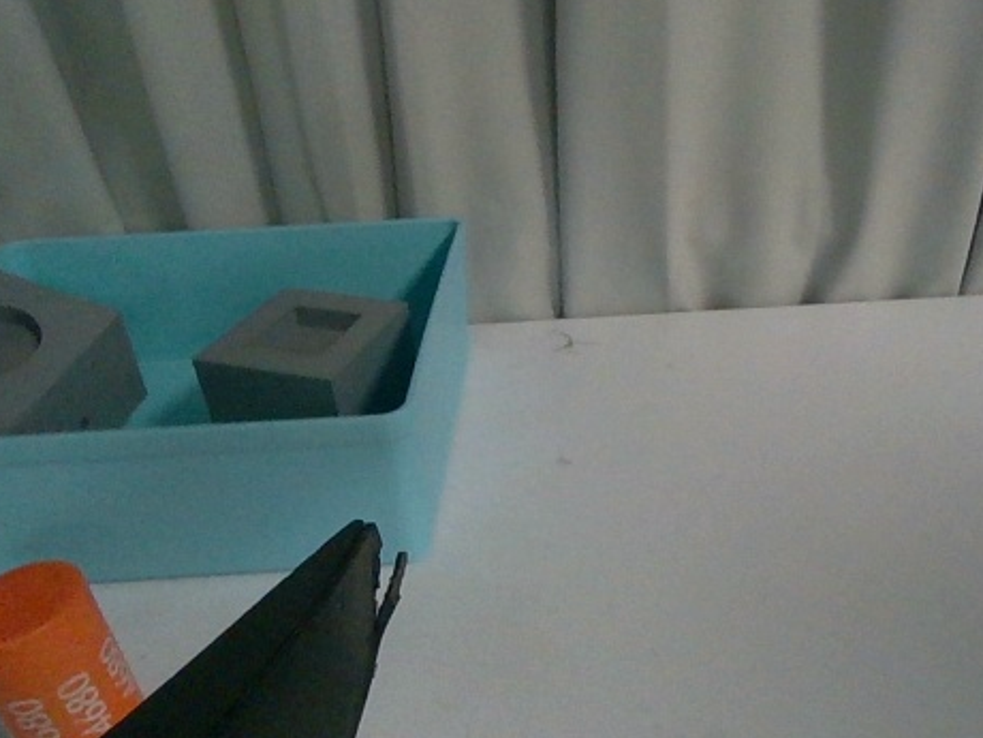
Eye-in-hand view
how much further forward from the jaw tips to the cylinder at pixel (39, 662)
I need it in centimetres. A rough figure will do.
The cylinder at pixel (39, 662): 15 cm.

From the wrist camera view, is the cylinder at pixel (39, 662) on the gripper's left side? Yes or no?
yes

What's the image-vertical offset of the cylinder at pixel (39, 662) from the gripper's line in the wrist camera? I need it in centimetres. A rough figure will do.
About 21 cm down.

